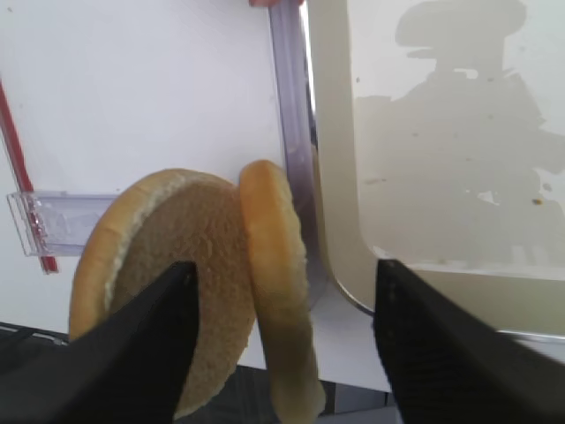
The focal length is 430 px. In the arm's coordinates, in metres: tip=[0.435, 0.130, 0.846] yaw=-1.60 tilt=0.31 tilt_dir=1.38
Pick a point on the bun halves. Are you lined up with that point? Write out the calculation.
Bun halves: at (221, 283)
Where the gripper would land: (287, 291)
Offset right in the picture ~ -0.038 m
Offset up in the picture ~ -0.024 m
Picture right, in the arm's axes = (cos(yaw), sin(yaw)) = (cos(-1.60), sin(-1.60)) = (-0.029, -1.000)
Picture up, in the arm's axes = (-sin(yaw), cos(yaw)) = (1.000, -0.029)
Move = offset right * picture right + offset up * picture up = -0.038 * (-0.029, -1.000) + (-0.024) * (1.000, -0.029) = (-0.023, 0.039) m
Goal = tip + move = (0.435, 0.130) + (-0.023, 0.039) = (0.412, 0.169) m
Length of the move = sqrt((-0.023)**2 + 0.039**2) = 0.045 m
Lined up (within 0.02 m)? 0.045 >= 0.02, so no
